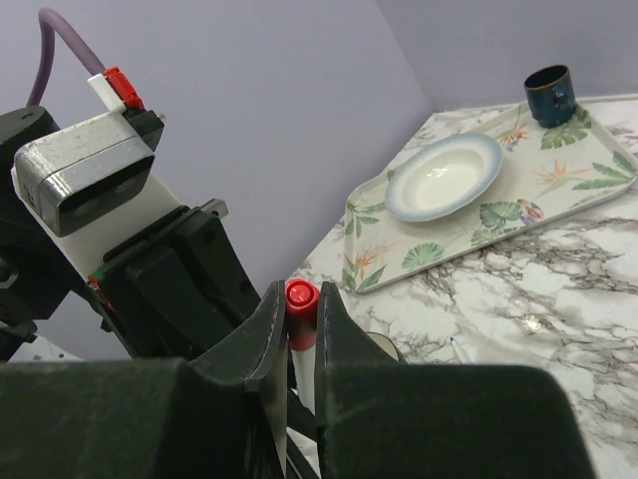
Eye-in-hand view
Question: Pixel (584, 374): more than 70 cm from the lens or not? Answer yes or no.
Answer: no

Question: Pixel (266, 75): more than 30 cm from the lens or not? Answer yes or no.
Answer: yes

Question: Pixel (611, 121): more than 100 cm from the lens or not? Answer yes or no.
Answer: no

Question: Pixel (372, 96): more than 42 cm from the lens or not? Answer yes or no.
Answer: yes

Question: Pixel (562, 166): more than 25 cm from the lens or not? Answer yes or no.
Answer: yes

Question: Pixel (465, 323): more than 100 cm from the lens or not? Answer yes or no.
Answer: no

